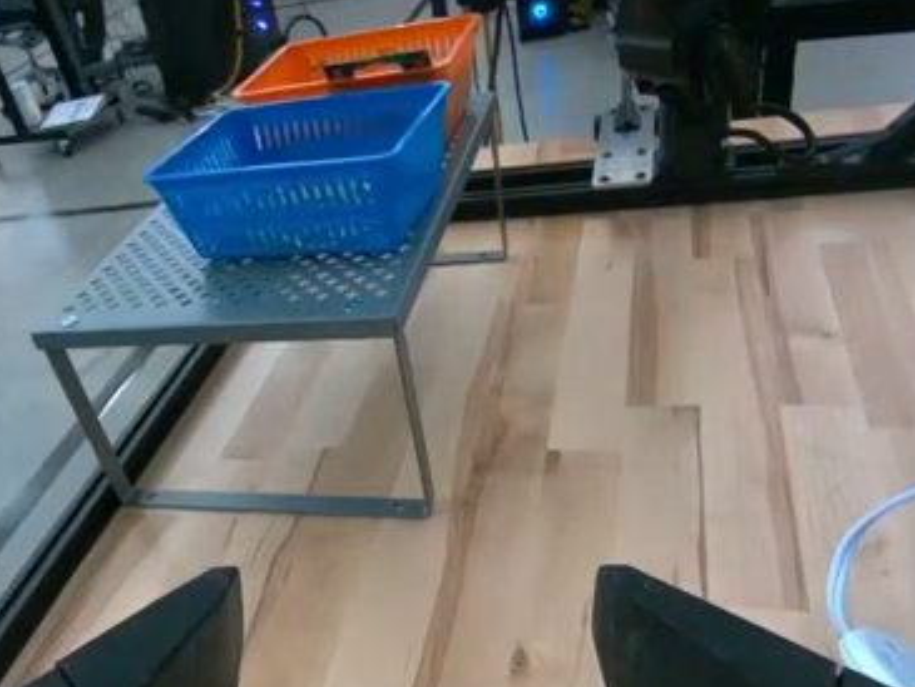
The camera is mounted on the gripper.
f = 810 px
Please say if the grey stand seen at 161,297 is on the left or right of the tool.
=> left
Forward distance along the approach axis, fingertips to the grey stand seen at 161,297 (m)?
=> 0.361 m
